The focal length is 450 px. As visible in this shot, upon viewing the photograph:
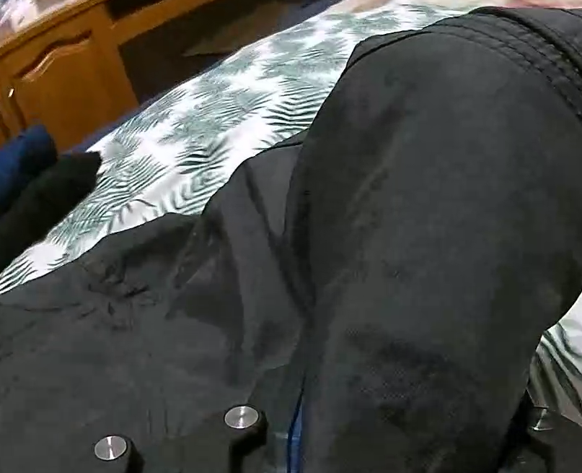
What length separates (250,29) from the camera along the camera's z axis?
4.380ft

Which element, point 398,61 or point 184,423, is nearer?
point 398,61

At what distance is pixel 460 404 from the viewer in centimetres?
7.2

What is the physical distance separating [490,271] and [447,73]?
44 millimetres

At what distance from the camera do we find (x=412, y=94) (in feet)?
0.30

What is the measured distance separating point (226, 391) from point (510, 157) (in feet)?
0.58

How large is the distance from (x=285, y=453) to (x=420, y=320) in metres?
0.04

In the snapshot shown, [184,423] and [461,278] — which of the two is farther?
[184,423]

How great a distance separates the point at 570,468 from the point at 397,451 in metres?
0.03

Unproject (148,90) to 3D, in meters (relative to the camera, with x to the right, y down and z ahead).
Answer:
(-0.439, -0.422, 1.258)

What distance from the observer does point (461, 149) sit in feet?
0.28

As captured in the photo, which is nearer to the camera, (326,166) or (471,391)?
(471,391)

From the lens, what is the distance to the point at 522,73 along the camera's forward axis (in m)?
0.09

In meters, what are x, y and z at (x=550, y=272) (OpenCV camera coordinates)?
(0.052, 0.008, 0.080)

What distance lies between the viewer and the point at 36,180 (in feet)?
1.57

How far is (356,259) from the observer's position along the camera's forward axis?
91 millimetres

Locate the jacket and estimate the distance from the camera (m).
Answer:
[452,235], 0.081 m

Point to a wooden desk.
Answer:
(34, 47)

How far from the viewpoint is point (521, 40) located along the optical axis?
0.09 metres
